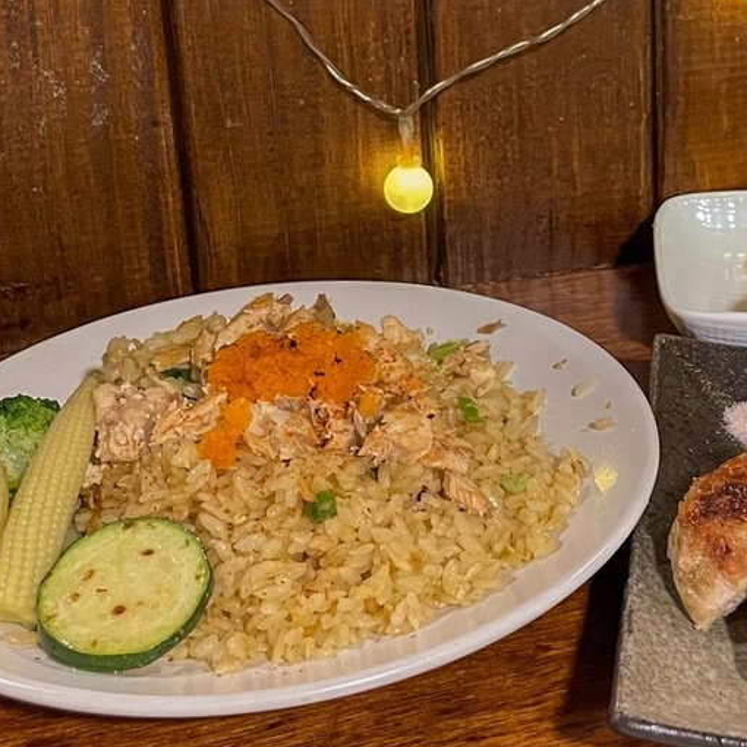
I need to know: is the baby corn at <40, 514> over 40 cm from the camera? (yes/no) Yes.
i need the depth for the grilled zucchini slice at <123, 595>
Use cm. 66.7 cm.
checking depth order, pixel <542, 369> or pixel <604, 265> nearer the camera? Pixel <542, 369>.
Work out how far pixel <451, 422> is from the camera's viewpoint. Use cm. 74.7 cm.
Need depth of pixel <719, 640> from the camera. Use cm. 67.7 cm.
I'd like to know the distance between the grilled zucchini slice at <123, 595> and the baby corn at <40, 514>. Use cm. 5.3 cm.
What is the Euclidean distance between pixel <604, 265> and pixel <451, 422>? Use cm. 17.8 cm.
